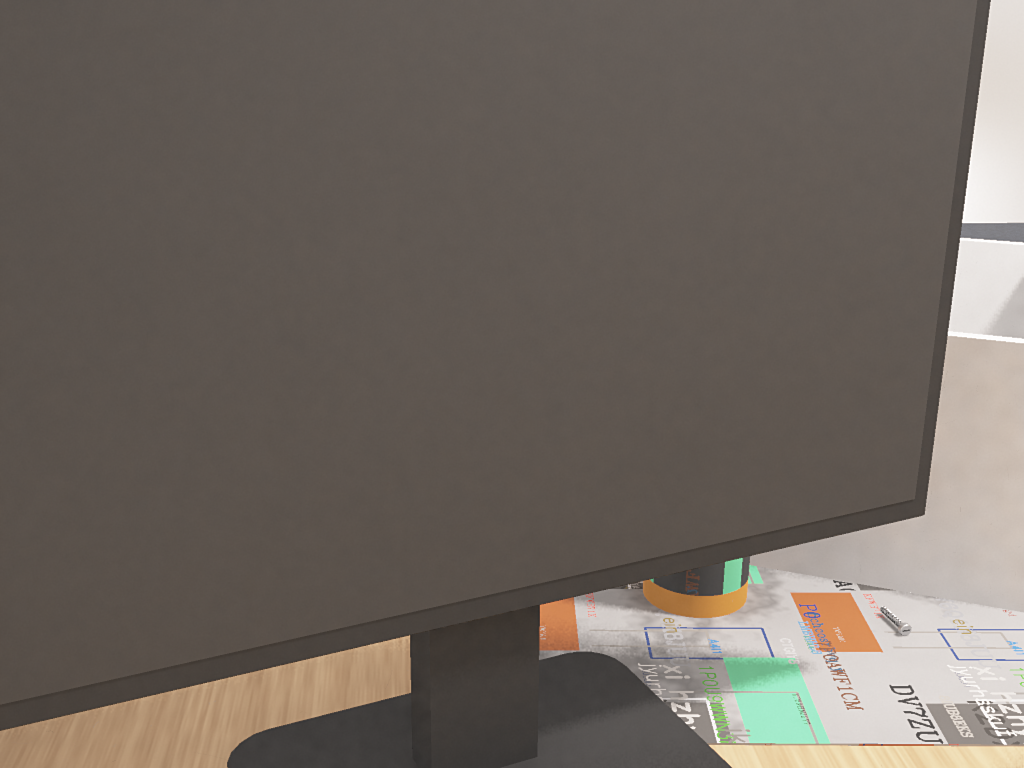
distance from the bolt at (901,626) to the surface at (223,706) is roughly 390 millimeters
In the depth comparison of the surface at (910,234) and the surface at (177,432), the closer one is the surface at (177,432).
Depth-wise, the bolt at (901,626) exceeds the surface at (471,586) by 186 millimeters.
The real-world distance between the surface at (617,101) and the surface at (177,432) is approximately 216 millimeters.
Weighing the surface at (223,706) against the surface at (617,101) for camera distance, the nearer is the surface at (617,101).
Looking at the surface at (366,763) and the surface at (618,600), what sits nearer the lens is the surface at (366,763).
The distance of the surface at (471,586) from the surface at (366,763) is about 119 millimeters.
